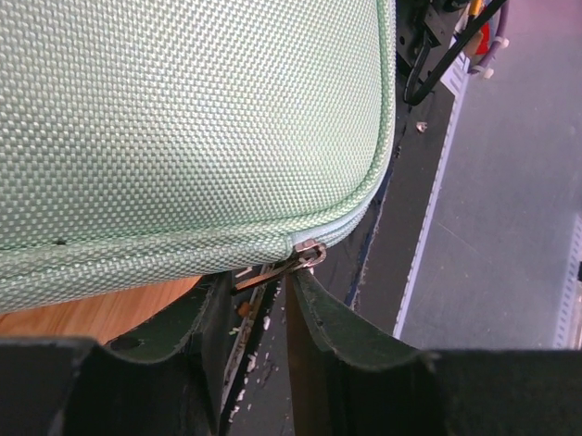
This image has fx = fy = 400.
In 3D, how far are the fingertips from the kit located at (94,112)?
Approx. 81 millimeters
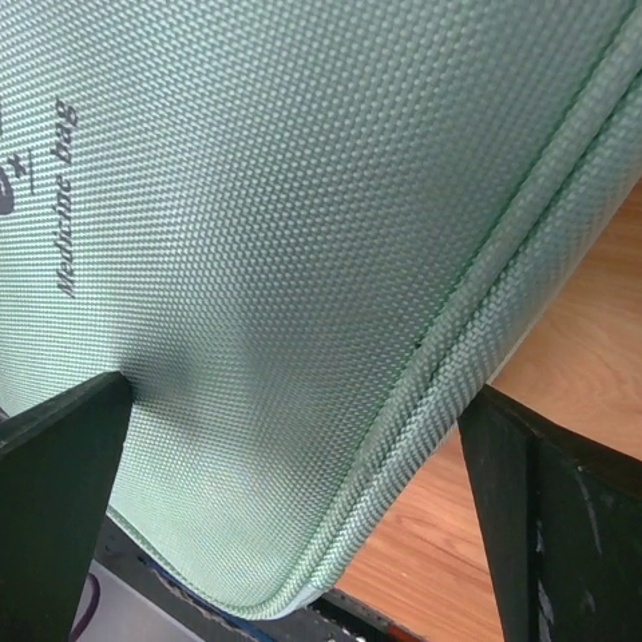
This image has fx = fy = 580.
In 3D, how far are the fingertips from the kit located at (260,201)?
Approx. 65 millimeters
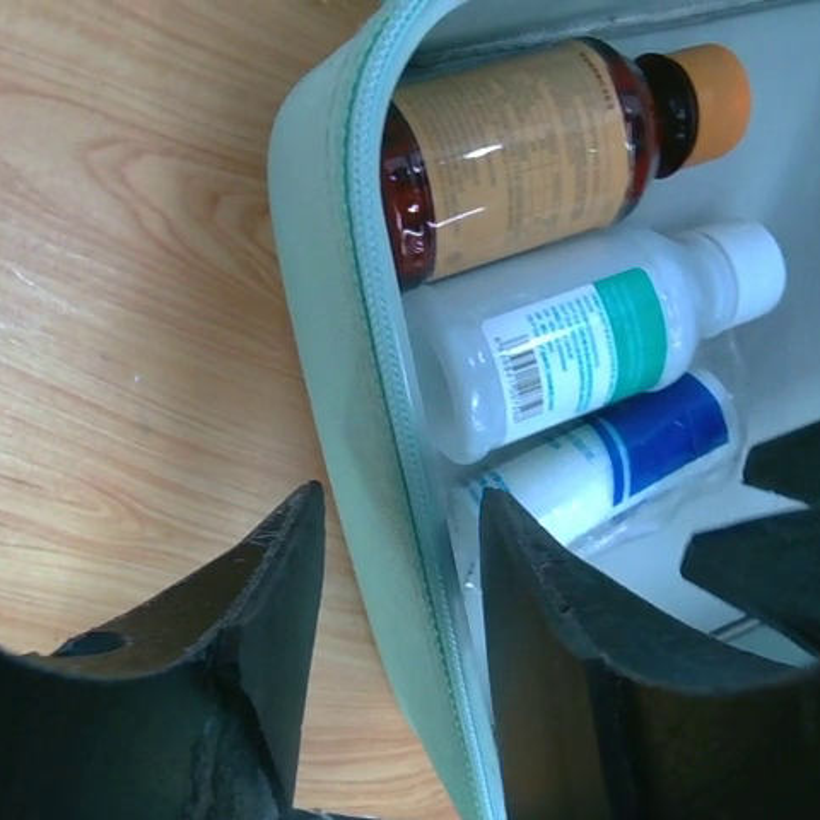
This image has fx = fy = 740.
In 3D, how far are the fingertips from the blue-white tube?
Approx. 80 millimeters
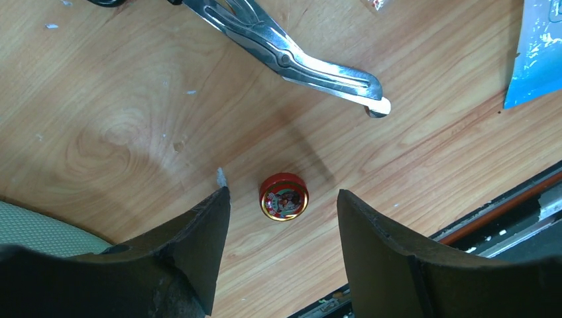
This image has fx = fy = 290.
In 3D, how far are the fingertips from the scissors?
Approx. 69 millimeters
